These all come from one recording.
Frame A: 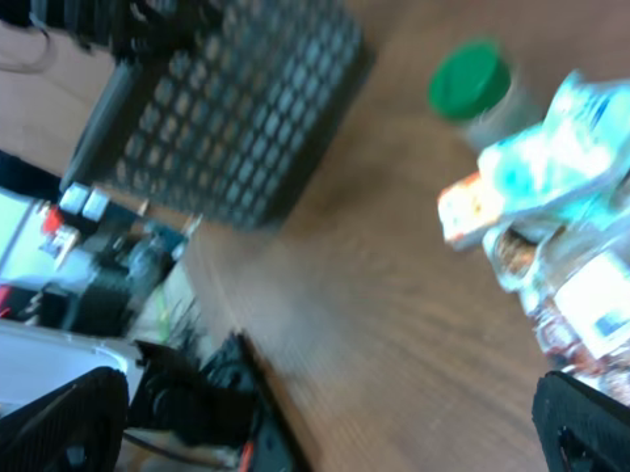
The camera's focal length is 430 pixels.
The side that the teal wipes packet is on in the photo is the right.
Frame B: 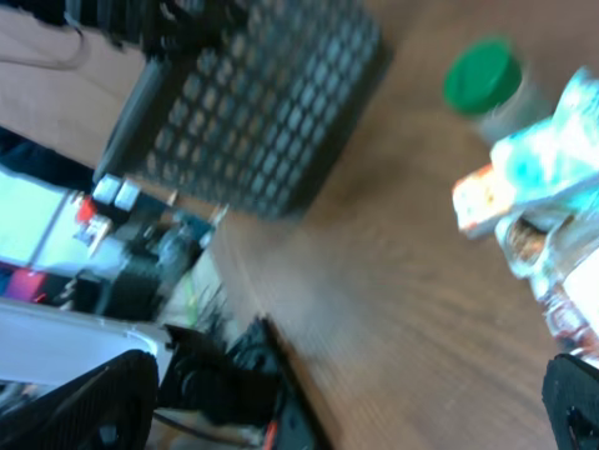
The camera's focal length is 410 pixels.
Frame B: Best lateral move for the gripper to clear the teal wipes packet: left.
